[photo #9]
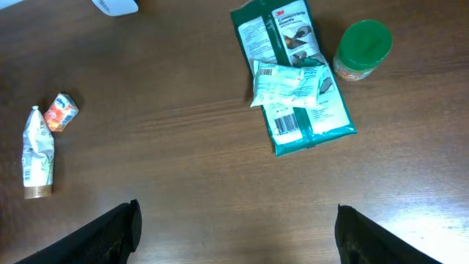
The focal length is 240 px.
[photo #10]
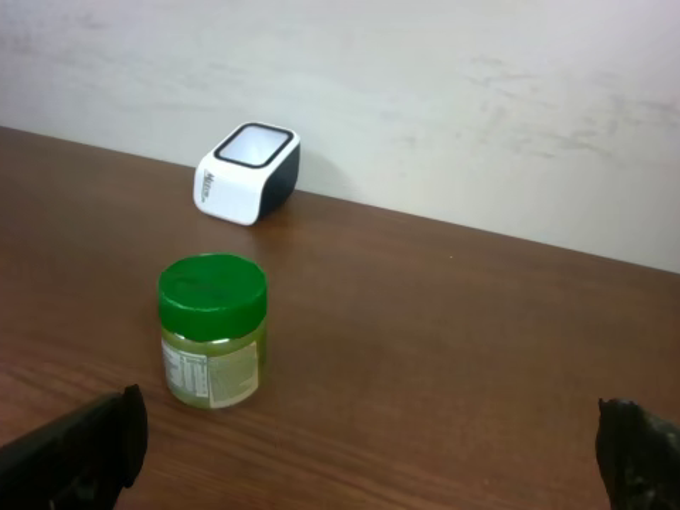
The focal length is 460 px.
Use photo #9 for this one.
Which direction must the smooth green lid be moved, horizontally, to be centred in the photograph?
left
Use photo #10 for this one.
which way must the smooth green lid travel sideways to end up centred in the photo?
right
